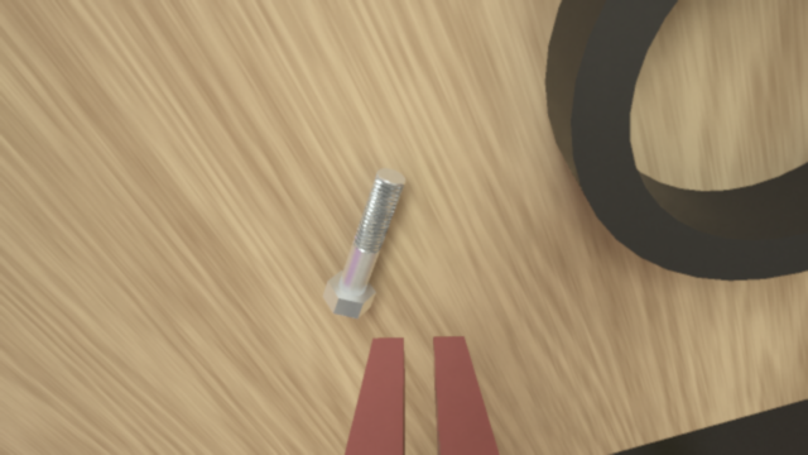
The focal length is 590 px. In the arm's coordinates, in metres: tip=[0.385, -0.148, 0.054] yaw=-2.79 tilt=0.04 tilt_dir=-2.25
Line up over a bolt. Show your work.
Bolt: at (365, 249)
Spot straight below the gripper: (410, 222)
Error right in the picture ≈ -0.012 m
Error up in the picture ≈ -0.002 m
Picture right, in the arm's axes = (cos(yaw), sin(yaw)) = (cos(-2.79), sin(-2.79)) = (-0.939, -0.344)
Picture up, in the arm's axes = (-sin(yaw), cos(yaw)) = (0.344, -0.939)
Move = error right × picture right + error up × picture up = -0.012 × (-0.939, -0.344) + (-0.002) × (0.344, -0.939) = (0.011, 0.006) m
New position = tip + move = (0.385, -0.148) + (0.011, 0.006) = (0.396, -0.142) m
Length of the move = √(0.011² + 0.006²) = 0.013 m
Lined up before the move (within 0.02 m)? 0.013 < 0.02, so yes
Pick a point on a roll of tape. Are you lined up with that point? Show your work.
Roll of tape: at (610, 178)
Spot straight below the gripper: (410, 222)
Error right in the picture ≈ 0.044 m
Error up in the picture ≈ 0.025 m
Picture right, in the arm's axes = (cos(yaw), sin(yaw)) = (cos(-2.79), sin(-2.79)) = (-0.939, -0.344)
Picture up, in the arm's axes = (-sin(yaw), cos(yaw)) = (0.344, -0.939)
Move = error right × picture right + error up × picture up = 0.044 × (-0.939, -0.344) + 0.025 × (0.344, -0.939) = (-0.033, -0.039) m
New position = tip + move = (0.385, -0.148) + (-0.033, -0.039) = (0.352, -0.187) m
Length of the move = √((-0.033)² + (-0.039)²) = 0.051 m
Lined up (within 0.02 m)? 0.051 ≥ 0.02, so no
